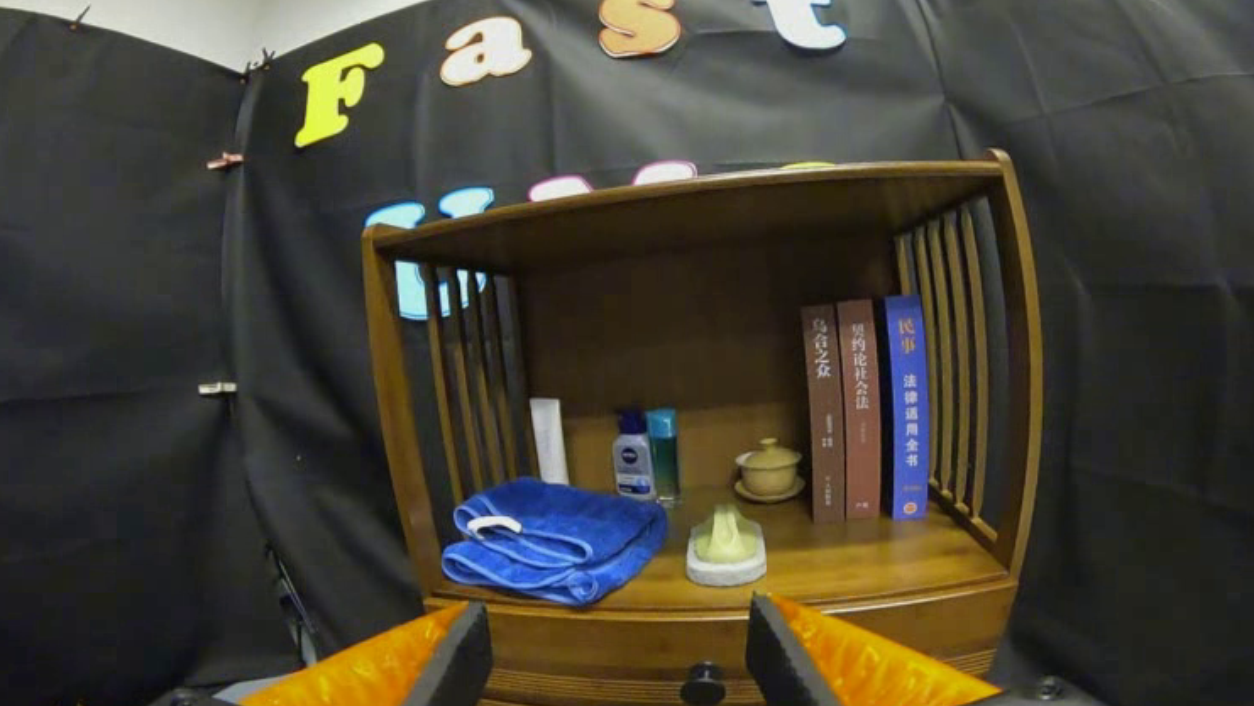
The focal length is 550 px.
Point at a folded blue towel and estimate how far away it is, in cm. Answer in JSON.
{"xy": [557, 537], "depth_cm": 49.1}
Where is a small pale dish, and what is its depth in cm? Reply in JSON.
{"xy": [726, 546], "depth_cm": 46.7}
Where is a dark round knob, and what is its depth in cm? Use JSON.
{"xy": [701, 684], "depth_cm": 39.8}
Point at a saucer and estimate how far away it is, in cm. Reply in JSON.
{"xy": [769, 469], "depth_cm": 64.2}
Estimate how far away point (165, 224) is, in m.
0.981
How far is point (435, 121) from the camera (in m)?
1.127
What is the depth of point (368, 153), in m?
1.147
